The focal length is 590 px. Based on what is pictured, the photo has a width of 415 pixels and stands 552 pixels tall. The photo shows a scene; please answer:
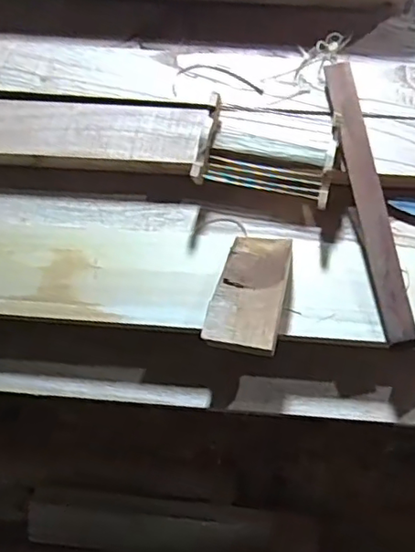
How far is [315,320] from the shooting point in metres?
0.617

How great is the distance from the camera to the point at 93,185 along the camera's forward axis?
69.8 centimetres

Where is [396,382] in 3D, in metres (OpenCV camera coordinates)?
(0.204, 0.114, 0.623)

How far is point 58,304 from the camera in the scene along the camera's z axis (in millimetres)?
662

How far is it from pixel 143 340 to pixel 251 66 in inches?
13.36

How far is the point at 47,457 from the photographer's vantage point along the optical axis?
0.892 meters

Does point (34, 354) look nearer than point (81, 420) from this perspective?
Yes

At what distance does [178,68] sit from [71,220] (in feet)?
0.708

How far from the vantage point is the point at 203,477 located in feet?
2.857

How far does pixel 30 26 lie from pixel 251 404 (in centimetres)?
56.0

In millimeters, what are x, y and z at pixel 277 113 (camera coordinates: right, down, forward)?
(80, -184, 653)

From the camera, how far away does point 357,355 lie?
0.639m

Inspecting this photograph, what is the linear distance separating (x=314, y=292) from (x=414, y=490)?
0.428 metres

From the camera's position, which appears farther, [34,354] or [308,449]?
[308,449]

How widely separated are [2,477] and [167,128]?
0.554m

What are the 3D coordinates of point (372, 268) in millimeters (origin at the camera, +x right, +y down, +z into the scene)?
(176, -8, 610)

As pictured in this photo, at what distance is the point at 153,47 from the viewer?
701mm

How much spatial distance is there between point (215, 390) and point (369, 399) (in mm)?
165

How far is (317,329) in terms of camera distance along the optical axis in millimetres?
615

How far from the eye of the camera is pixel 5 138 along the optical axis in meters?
0.706
